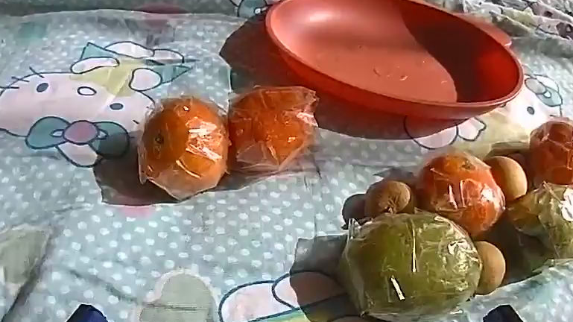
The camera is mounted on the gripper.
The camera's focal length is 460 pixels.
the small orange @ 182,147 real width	36 mm.
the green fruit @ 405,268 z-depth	160 mm.
